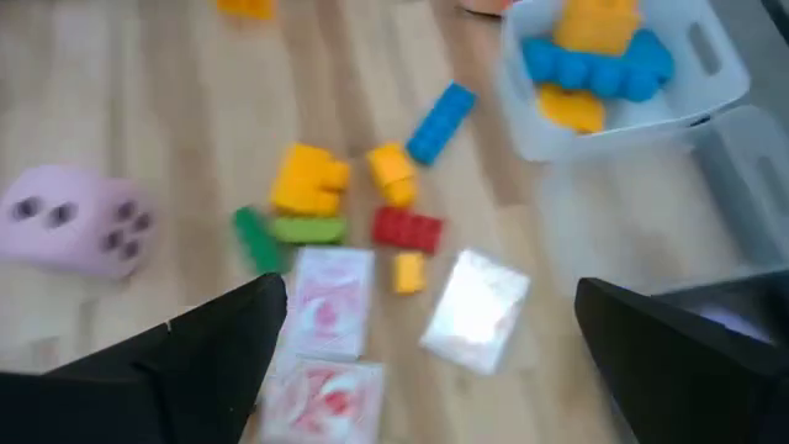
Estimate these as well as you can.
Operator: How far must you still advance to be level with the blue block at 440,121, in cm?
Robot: 32.5 centimeters
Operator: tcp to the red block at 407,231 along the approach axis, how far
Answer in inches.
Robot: 9.6 inches
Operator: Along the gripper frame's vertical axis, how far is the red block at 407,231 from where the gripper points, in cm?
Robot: 7.9 centimeters down
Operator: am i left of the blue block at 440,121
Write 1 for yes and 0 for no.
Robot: 1
